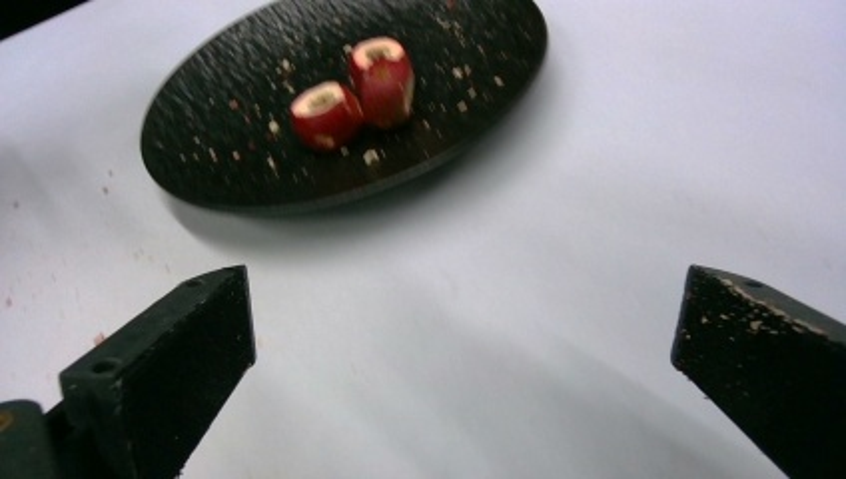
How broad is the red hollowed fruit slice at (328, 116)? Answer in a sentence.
Width-wise, the red hollowed fruit slice at (328, 116) comes in at 3.0 centimeters.
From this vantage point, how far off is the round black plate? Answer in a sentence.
The camera is separated from the round black plate by 19.8 centimeters.
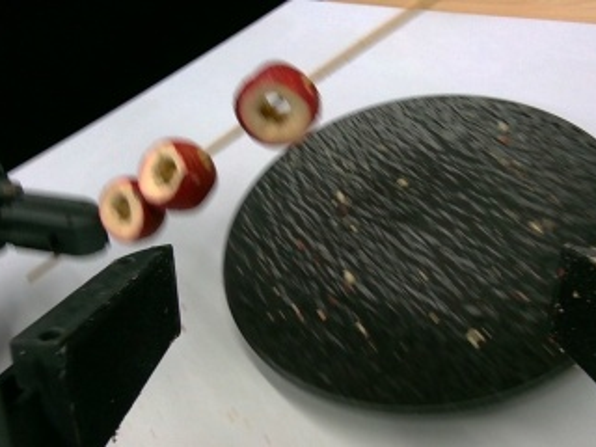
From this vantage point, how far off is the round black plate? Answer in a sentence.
The camera is separated from the round black plate by 22.6 centimeters.
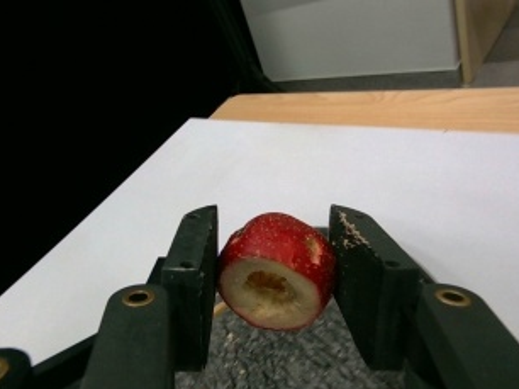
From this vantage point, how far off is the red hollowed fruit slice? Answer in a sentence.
The camera is separated from the red hollowed fruit slice by 8.4 centimeters.
